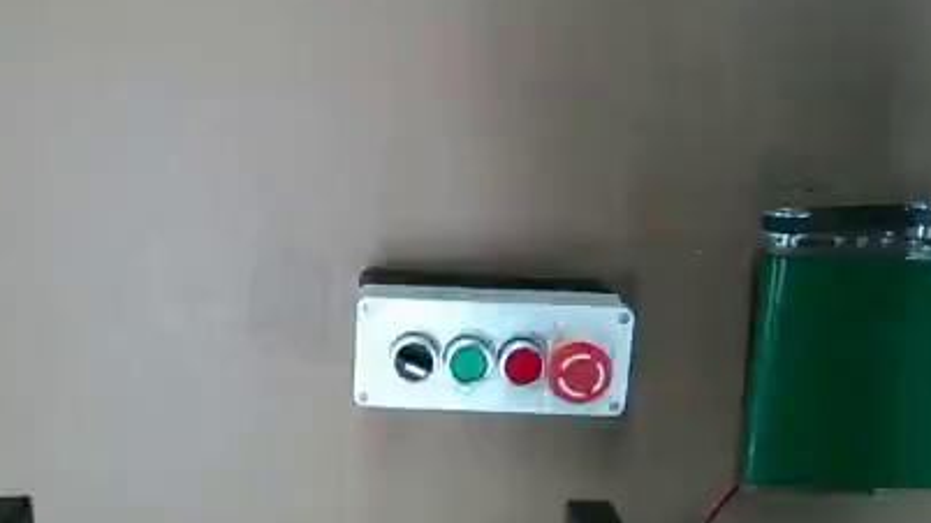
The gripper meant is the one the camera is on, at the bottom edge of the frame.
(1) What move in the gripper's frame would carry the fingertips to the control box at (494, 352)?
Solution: Right by 88mm; down by 79mm; forward by 391mm
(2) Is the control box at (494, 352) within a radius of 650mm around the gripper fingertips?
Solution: Yep
